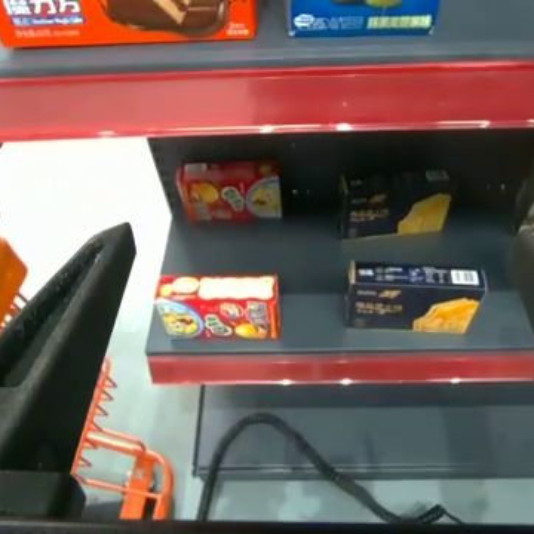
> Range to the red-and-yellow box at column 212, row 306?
60 cm from the camera.
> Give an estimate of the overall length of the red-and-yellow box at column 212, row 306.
15 cm.
